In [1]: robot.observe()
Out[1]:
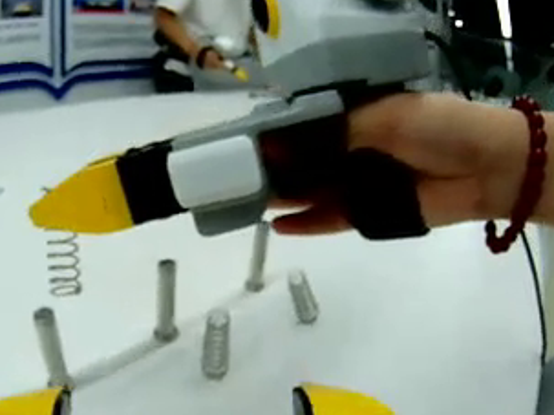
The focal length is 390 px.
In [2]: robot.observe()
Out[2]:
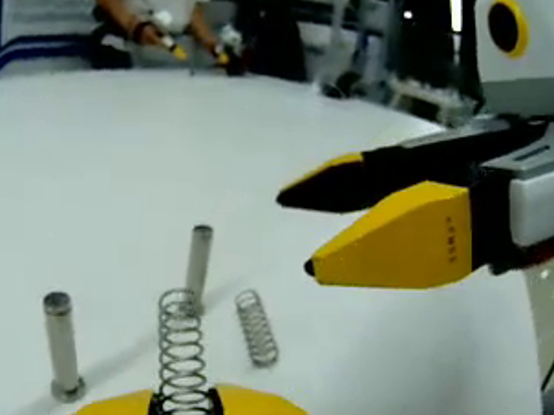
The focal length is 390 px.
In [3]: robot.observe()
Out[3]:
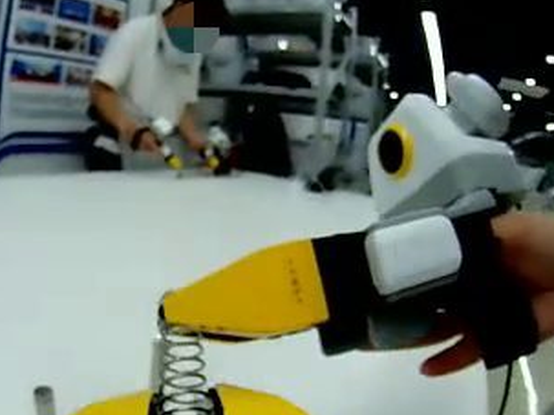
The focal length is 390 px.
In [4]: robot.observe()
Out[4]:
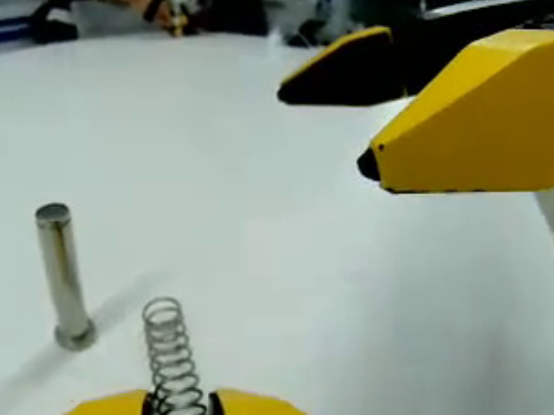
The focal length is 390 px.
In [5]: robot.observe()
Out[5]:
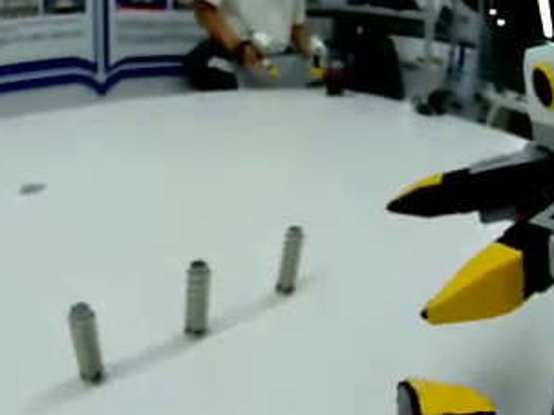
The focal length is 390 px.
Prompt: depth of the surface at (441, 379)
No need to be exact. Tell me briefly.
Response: Close to 25 cm.

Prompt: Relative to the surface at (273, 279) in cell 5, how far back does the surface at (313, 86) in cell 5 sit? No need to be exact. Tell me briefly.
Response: My estimate is 142 cm.

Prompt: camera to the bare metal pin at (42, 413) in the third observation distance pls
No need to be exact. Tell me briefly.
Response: Roughly 15 cm.

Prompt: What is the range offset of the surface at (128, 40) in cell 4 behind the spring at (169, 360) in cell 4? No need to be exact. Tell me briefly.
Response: The gap is 95 cm.

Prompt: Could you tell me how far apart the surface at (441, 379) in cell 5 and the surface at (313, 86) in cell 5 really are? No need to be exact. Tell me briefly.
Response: It comes to 166 cm.

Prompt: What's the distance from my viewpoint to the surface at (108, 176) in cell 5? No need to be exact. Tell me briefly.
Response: 51 cm or so.

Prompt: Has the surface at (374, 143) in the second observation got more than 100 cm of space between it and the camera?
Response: no

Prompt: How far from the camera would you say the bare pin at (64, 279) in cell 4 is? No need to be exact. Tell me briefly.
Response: Somewhere near 11 cm.

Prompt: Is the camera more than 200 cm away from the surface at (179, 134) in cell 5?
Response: no

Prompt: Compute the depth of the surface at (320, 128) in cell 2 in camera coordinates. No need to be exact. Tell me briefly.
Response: 83 cm from the camera.

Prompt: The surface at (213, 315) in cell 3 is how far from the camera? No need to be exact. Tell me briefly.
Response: Looks like 11 cm.

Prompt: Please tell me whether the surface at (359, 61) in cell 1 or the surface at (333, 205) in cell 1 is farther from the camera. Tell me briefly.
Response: The surface at (333, 205) in cell 1 is the farther one.

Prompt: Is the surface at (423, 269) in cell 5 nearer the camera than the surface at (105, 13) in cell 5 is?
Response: yes

